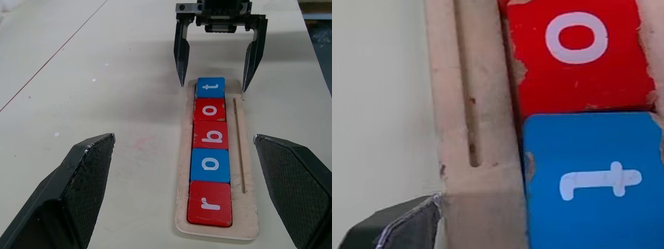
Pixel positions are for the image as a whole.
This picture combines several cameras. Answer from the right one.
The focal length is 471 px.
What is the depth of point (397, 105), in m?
0.12
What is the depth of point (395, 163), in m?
0.11
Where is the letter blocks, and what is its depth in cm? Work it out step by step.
Position in the image: (573, 50)
Edge pixels: (519, 59), (640, 46)
Size in pixels = √((640 - 519)² + (59 - 46)²) = 122 px
Real size ≈ 2.8 cm
Distance = focal length · real size / size in pixels = 471 · 2.8 / 122 = 10.8 cm
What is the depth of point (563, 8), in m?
0.11
